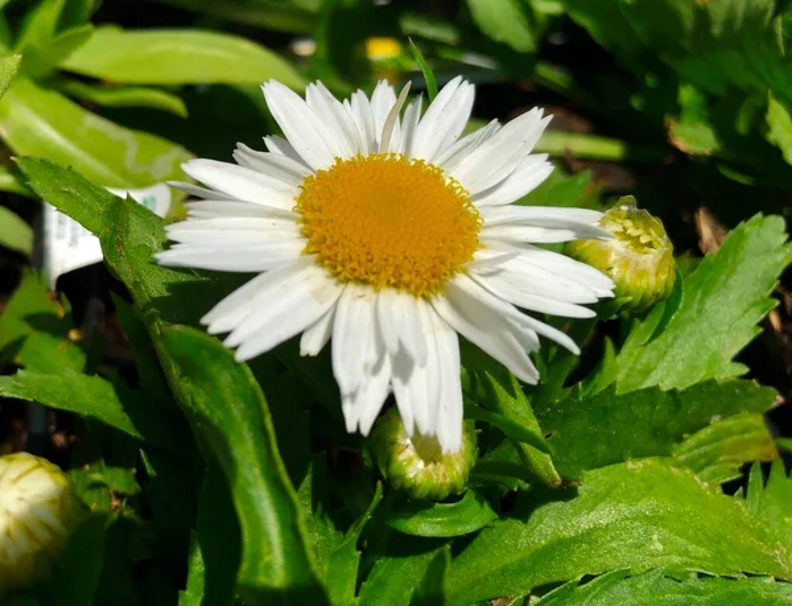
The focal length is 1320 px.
Q: Which is closer: the white petal located at (232, 256), the green leaf located at (177, 58)? Answer in a sentence.
A: The nearer one is the white petal.
Q: What does the white petal located at (232, 256) measure lengthwise? Tell me briefly.
A: 23 millimeters.
Q: Could you tell me whether the yellow flower center would fit into a gap 75 millimeters wide? Return a boolean.
A: true
Q: With the gripper opened to 200 millimeters, will the white daisy flower fit between the fingers? Return a boolean.
A: true
Q: How far away from the viewer does the yellow flower center sit? Tell me briefly.
A: Depth: 215 millimeters.
